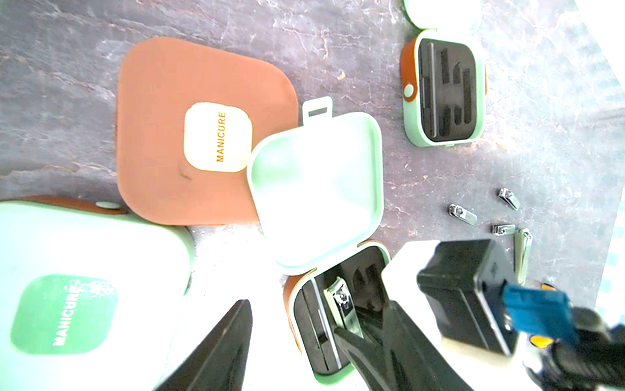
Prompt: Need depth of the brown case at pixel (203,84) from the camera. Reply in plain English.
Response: It's 5.4 in away.

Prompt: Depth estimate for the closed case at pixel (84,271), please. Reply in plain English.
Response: Depth: 4.7 in.

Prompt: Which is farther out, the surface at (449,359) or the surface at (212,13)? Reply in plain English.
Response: the surface at (212,13)

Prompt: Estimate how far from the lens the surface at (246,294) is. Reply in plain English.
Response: 7.1 in, roughly.

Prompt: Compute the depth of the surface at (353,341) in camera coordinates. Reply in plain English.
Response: It's about 7.1 in away.

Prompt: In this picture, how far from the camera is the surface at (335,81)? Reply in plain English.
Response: Roughly 7.9 in from the viewpoint.

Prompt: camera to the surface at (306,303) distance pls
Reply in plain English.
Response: 7.6 in from the camera.

